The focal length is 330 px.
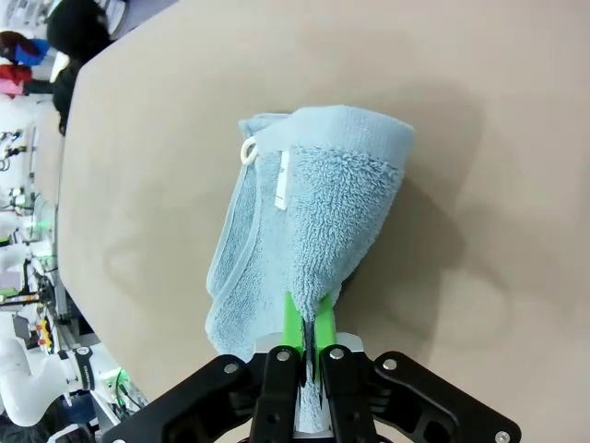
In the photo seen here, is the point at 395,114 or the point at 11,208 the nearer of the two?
the point at 395,114

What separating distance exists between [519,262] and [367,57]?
0.169m

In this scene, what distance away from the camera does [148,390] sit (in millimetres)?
439

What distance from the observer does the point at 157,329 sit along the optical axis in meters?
0.403

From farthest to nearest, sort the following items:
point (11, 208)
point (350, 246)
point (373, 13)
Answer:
point (11, 208), point (373, 13), point (350, 246)

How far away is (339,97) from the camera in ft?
0.759

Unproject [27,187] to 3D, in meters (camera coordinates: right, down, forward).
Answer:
(-2.793, -0.394, 2.657)

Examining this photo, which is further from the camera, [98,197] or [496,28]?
[98,197]

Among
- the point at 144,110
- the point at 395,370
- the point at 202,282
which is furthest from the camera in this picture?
the point at 144,110

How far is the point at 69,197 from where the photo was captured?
2.266ft

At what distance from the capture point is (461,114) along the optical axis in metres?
0.179

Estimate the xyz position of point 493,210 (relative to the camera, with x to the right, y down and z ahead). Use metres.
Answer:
(0.113, -0.009, 0.170)

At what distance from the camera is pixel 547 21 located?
136mm

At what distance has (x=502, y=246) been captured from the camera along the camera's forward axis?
0.167m

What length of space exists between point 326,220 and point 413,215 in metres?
0.089

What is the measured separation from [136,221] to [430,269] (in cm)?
38.6

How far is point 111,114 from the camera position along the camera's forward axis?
0.511 meters

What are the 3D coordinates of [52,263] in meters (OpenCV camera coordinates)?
(-1.321, 0.203, 1.464)

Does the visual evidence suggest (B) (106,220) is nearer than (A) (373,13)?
No

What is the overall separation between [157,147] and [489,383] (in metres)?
0.423

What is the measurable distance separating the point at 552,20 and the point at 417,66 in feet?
0.334

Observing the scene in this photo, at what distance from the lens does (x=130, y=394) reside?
0.755 m

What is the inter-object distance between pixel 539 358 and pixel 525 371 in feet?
0.039
